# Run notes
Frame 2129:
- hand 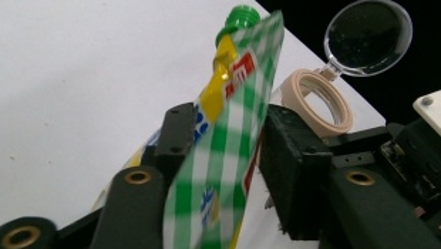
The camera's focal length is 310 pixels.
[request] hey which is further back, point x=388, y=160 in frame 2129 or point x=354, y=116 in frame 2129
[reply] point x=354, y=116 in frame 2129
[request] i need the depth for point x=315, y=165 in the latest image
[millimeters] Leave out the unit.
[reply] 77
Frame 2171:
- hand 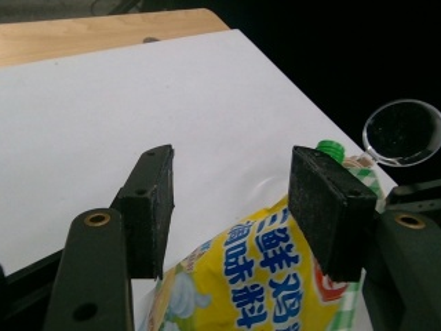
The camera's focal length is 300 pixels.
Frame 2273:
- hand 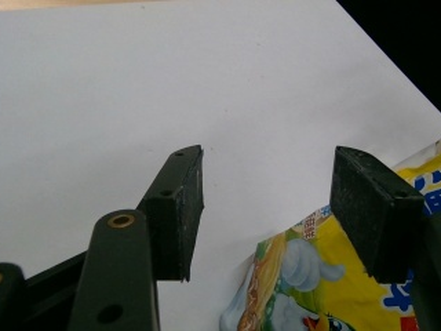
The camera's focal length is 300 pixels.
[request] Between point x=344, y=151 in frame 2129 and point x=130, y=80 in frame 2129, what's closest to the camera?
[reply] point x=344, y=151 in frame 2129
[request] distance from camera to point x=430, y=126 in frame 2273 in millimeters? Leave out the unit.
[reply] 472
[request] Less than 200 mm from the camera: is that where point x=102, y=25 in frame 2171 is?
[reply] no
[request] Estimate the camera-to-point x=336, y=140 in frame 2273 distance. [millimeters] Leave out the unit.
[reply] 351
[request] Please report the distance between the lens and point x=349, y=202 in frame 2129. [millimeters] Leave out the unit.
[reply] 66
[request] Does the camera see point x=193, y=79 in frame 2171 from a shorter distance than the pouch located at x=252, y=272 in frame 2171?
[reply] no
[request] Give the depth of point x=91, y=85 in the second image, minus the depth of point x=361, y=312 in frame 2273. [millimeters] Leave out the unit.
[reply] 224
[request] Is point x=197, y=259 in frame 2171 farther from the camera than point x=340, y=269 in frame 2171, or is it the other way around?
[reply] point x=197, y=259 in frame 2171
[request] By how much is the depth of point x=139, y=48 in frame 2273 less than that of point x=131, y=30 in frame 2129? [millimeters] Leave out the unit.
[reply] 75
